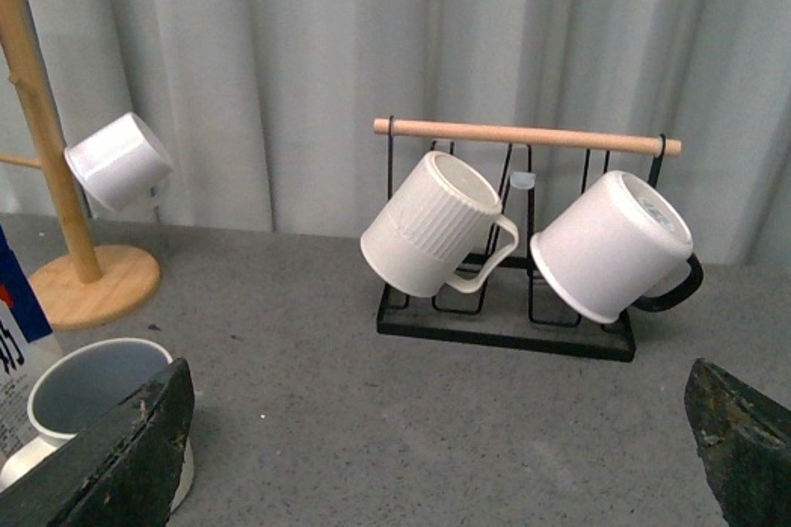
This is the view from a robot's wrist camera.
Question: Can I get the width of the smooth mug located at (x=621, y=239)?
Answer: ~10.8 centimetres

